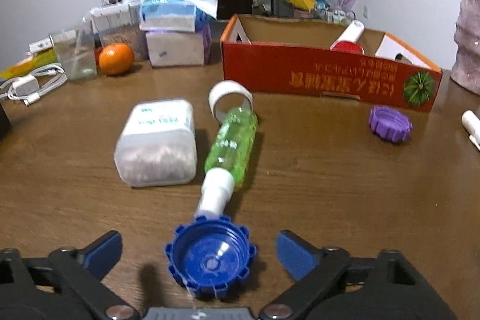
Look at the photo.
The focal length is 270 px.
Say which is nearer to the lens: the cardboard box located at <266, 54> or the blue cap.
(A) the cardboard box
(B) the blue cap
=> (B)
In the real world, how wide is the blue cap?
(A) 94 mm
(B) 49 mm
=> (B)
